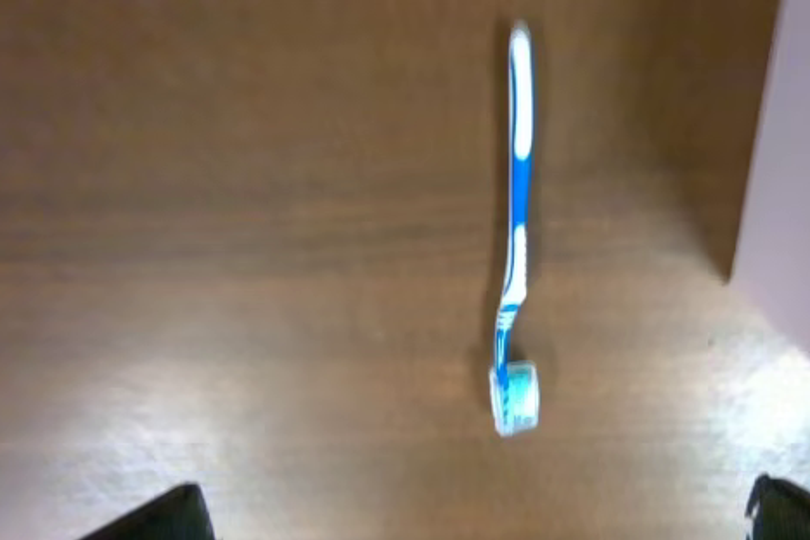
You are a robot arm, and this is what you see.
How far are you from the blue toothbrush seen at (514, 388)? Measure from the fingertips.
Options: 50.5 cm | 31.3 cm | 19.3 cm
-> 19.3 cm
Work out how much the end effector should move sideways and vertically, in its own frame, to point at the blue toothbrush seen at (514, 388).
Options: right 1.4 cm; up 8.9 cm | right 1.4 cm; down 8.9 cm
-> right 1.4 cm; down 8.9 cm
